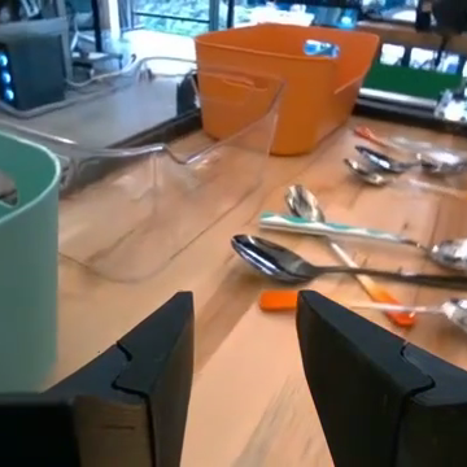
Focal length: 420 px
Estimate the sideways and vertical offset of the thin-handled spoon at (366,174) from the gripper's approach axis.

Shift 0.160m right and 0.035m down.

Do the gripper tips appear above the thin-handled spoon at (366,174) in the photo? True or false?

False.

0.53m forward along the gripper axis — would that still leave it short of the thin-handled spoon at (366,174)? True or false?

False

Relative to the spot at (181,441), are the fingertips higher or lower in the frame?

The fingertips are higher in the frame.

